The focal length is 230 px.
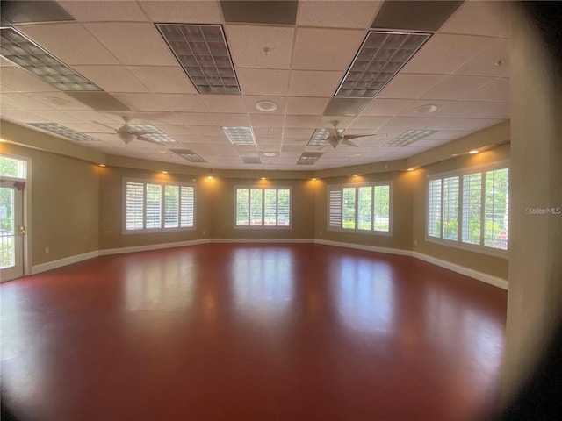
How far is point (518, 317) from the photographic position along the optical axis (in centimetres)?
127

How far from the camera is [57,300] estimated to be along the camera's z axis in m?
3.60

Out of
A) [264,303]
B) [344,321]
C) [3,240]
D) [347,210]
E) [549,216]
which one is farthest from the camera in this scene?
[347,210]

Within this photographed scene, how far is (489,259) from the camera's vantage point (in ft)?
15.1

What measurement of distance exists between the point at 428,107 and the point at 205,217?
799 centimetres

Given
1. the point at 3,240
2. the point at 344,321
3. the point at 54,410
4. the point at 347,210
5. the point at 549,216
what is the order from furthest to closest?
the point at 347,210
the point at 3,240
the point at 344,321
the point at 54,410
the point at 549,216

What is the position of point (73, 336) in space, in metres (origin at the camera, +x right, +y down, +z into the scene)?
(-2.31, 1.40, 2.58)

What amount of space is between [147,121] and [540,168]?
4.81m

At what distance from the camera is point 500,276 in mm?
4391

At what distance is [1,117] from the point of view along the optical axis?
3984mm

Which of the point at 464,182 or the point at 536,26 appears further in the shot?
the point at 464,182

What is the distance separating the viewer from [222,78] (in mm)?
2707

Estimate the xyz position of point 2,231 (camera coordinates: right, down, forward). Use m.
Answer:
(-5.34, 0.40, 4.46)

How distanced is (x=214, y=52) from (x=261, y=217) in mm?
7510

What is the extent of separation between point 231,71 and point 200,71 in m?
0.35

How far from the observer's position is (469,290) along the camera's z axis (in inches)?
165

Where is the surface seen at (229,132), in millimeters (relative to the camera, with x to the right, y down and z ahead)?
(-1037, -1569, 4699)

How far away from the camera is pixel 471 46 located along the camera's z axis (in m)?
2.11

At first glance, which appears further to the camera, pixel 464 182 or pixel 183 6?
pixel 464 182

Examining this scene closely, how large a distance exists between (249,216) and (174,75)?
278 inches

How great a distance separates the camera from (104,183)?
683 cm

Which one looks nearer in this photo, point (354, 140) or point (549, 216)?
point (549, 216)

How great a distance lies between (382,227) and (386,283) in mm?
3607
